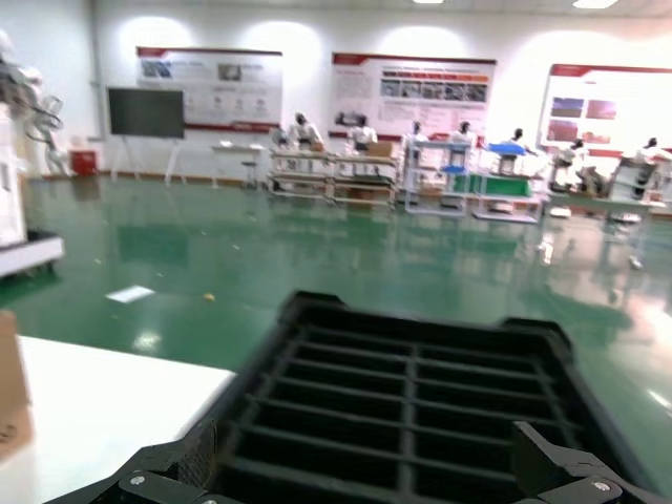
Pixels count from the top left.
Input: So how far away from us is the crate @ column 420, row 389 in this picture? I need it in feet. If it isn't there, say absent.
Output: 1.4
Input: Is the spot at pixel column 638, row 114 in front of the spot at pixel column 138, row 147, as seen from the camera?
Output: Yes
